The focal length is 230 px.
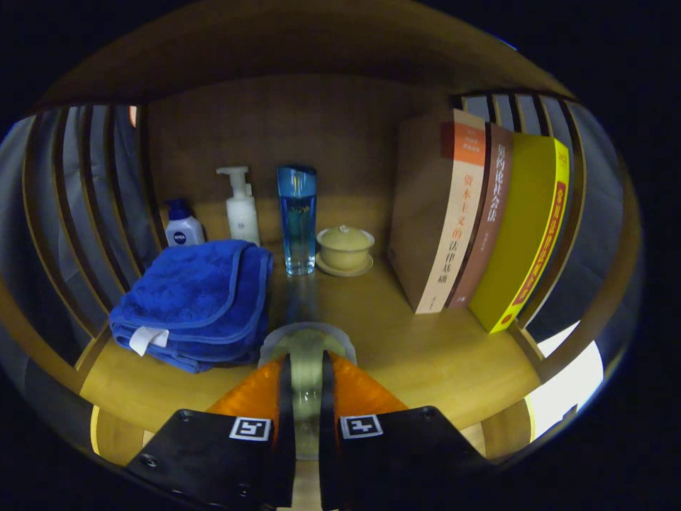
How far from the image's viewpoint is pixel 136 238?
0.27 meters

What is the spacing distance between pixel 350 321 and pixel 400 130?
1.098ft

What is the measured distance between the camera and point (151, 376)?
0.488ft

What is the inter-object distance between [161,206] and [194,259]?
0.683ft

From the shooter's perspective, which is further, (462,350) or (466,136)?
(462,350)

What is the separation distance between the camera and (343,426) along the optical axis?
0.189 ft

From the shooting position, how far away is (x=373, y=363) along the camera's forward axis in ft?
0.71

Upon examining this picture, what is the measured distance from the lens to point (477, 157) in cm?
19.1

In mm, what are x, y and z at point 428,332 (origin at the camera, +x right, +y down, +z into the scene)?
(113, 106, 260)

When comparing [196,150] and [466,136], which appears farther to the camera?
[196,150]

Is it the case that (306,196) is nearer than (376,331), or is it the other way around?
(376,331)

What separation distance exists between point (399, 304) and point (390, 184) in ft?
0.74

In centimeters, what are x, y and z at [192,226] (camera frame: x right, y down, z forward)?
(-23.7, -5.7, 31.9)

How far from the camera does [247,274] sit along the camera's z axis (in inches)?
9.07

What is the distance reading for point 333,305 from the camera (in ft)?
0.99

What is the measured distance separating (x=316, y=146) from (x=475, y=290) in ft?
1.11

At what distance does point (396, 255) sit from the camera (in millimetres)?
381

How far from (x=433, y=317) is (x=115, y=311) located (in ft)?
1.30

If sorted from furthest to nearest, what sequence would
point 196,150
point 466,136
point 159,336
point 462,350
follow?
point 196,150, point 462,350, point 466,136, point 159,336

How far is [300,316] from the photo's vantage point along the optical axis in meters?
0.28

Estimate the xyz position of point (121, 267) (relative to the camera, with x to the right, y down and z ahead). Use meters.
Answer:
(-0.313, 0.015, 0.224)

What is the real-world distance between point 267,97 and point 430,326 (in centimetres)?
44.5

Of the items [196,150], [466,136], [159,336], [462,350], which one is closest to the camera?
[159,336]
